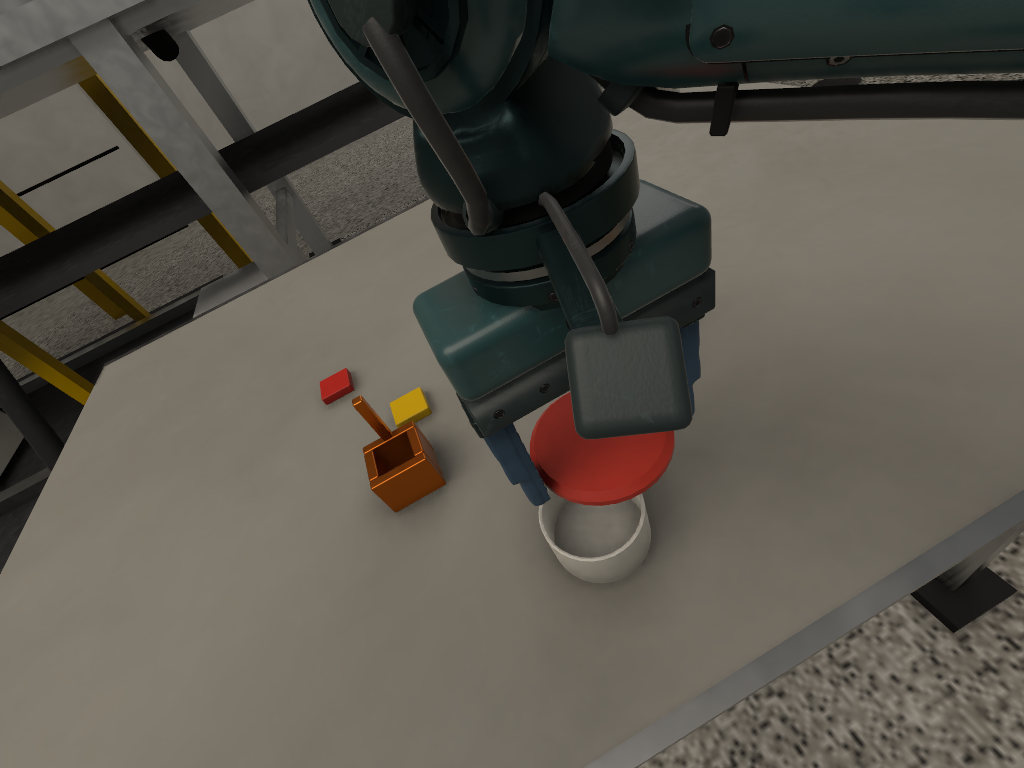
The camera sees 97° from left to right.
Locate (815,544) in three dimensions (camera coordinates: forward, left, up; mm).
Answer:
(300, -200, -106)

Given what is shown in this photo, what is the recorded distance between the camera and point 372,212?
11.437 feet

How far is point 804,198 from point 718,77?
1.866 ft

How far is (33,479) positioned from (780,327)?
280.7cm

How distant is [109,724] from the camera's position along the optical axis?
0.374 meters

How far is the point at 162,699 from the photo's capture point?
374 mm

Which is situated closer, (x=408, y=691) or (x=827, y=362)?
(x=408, y=691)

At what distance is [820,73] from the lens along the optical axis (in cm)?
9.1

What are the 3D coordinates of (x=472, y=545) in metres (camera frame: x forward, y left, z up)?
(0.378, 0.033, -0.134)

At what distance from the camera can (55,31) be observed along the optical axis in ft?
3.968

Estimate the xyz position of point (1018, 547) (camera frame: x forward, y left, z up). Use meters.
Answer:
(0.935, -1.043, -0.337)

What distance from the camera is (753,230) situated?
53.7cm

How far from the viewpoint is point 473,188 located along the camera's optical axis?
113 mm

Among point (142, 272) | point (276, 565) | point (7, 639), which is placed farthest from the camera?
point (142, 272)

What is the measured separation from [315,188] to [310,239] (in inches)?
73.71

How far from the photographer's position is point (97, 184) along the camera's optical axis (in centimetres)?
488.1

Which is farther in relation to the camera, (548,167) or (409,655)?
(409,655)

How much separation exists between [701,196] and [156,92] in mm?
1661

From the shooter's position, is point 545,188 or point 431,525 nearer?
point 545,188

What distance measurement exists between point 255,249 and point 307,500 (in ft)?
5.249

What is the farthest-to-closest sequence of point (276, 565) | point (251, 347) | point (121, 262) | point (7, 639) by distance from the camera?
point (121, 262)
point (251, 347)
point (7, 639)
point (276, 565)

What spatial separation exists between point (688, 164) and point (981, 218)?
35.8 centimetres

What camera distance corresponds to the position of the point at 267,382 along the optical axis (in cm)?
65.5
